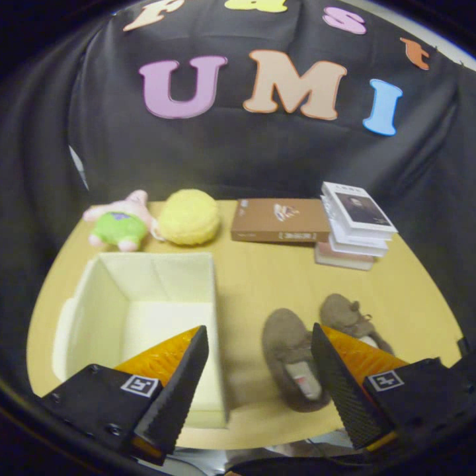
Need to know how long the brown box near column 272, row 220 is before moving on. Measure in millimeters. Answer: 258
From the camera, how far is the brown box near column 272, row 220 in millimeters? Answer: 575
Estimate depth: the storage box near column 143, row 298. Measure in millimeters. Answer: 364
How far away does the yellow plush cushion near column 190, row 217 sit from the point where this was shot in millimeters? Answer: 483
